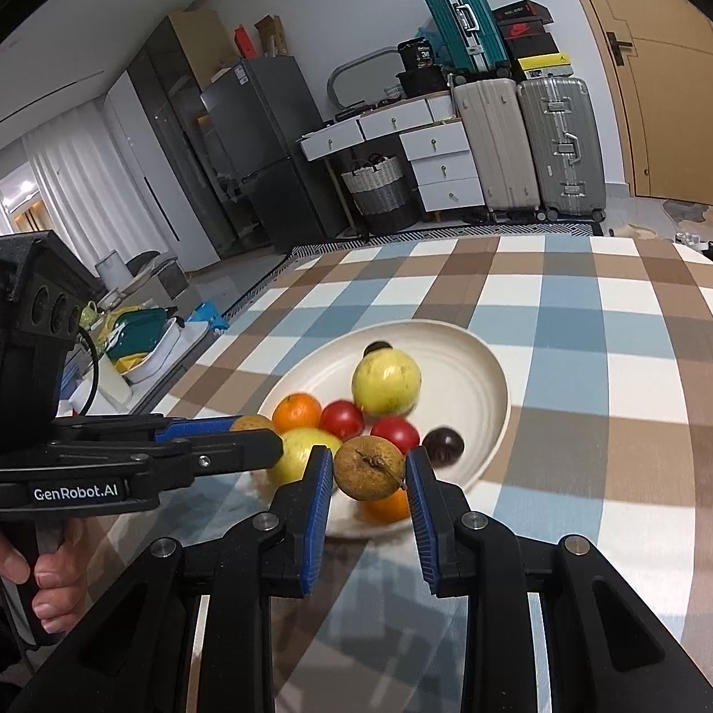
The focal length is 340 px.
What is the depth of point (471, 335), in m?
0.256
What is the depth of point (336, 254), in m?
0.587
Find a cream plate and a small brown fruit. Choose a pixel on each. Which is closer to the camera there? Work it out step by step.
Cream plate: at (464, 393), depth ≈ 24.7 cm
Small brown fruit: at (368, 466), depth ≈ 12.0 cm
Comparison: 12.0 < 24.7
Closer to the camera: small brown fruit
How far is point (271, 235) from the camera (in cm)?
231.1
